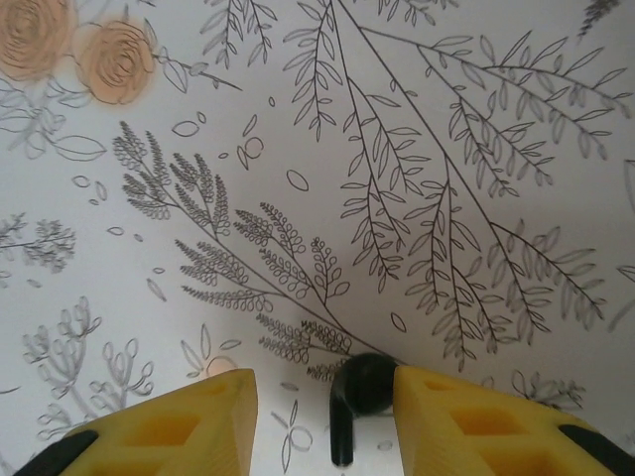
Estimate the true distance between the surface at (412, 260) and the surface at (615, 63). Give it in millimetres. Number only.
66

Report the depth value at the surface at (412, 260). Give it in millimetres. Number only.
101

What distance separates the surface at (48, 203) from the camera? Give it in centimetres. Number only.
13.2

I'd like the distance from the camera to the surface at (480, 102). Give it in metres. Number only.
0.097

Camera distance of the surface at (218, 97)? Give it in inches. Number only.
4.5

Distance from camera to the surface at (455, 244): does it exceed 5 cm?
Yes

